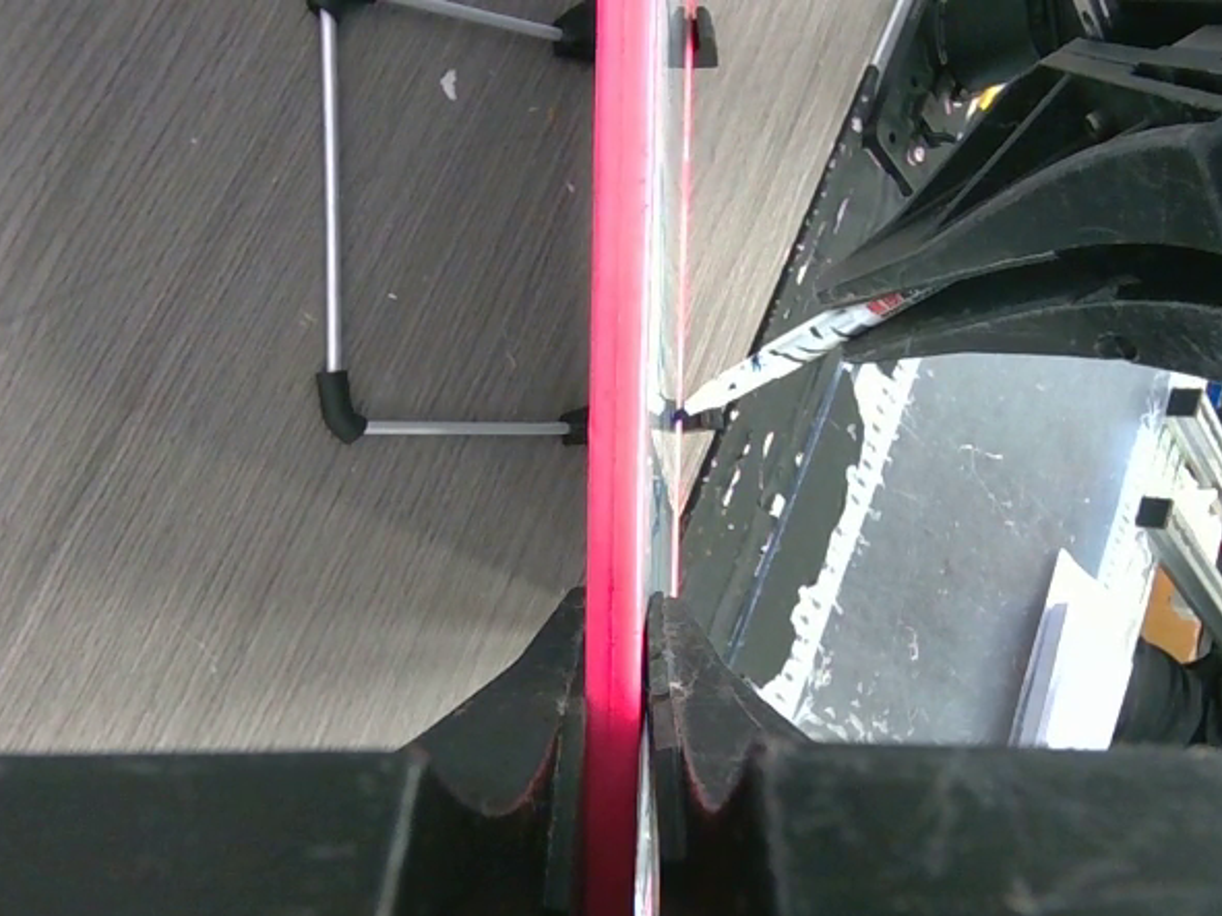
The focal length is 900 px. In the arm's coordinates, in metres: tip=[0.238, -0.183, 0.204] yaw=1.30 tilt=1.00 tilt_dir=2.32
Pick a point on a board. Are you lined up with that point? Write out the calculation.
Board: at (623, 133)
Spot straight below the gripper: (256, 523)
Gap right in the image ~ -0.029 m, after correcting for the viewing angle (in raw pixels, the point is right of the landing spot)
Gap up in the image ~ 0.061 m
Image right, in the arm's axes = (cos(yaw), sin(yaw)) = (cos(1.30), sin(1.30)) = (0.267, 0.964)
Image up, in the arm's axes = (-sin(yaw), cos(yaw)) = (-0.964, 0.267)
Move = gap right * image right + gap up * image up = -0.029 * (0.267, 0.964) + 0.061 * (-0.964, 0.267) = (-0.067, -0.012) m
Target = tip + move = (0.238, -0.183) + (-0.067, -0.012) = (0.171, -0.195) m
Length of the move = sqrt((-0.067)**2 + (-0.012)**2) = 0.068 m
Lined up (within 0.02 m)? 0.068 >= 0.02, so no
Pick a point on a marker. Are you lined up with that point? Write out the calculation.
Marker: at (830, 329)
Spot straight below the gripper: (256, 523)
Gap right in the image ~ 0.108 m
Gap up in the image ~ 0.059 m
Image right, in the arm's axes = (cos(yaw), sin(yaw)) = (cos(1.30), sin(1.30)) = (0.267, 0.964)
Image up, in the arm's axes = (-sin(yaw), cos(yaw)) = (-0.964, 0.267)
Move = gap right * image right + gap up * image up = 0.108 * (0.267, 0.964) + 0.059 * (-0.964, 0.267) = (-0.028, 0.120) m
Target = tip + move = (0.238, -0.183) + (-0.028, 0.120) = (0.210, -0.063) m
Length of the move = sqrt((-0.028)**2 + 0.120**2) = 0.123 m
Lined up (within 0.02 m)? 0.123 >= 0.02, so no
